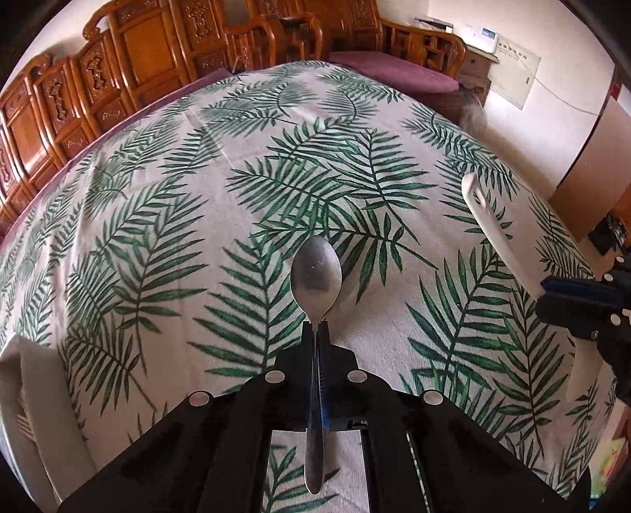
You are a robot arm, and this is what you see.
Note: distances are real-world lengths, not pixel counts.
The spot at (x=436, y=121) is how far from the spot at (x=408, y=326)?
Somewhere around 28.1 cm.
Estimate depth: the metal spoon.
I'd estimate 13.9 cm.
What's the as-the-crow-flies distance from the spot at (x=424, y=268) to the leaf-print cloth located at (x=166, y=205)?
roughly 21.6 cm
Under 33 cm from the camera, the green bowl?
I can't tell, because I don't see any green bowl.
Would you say the spot at (x=443, y=419) or the spot at (x=194, y=233) is farther from the camera?
It's the spot at (x=194, y=233).
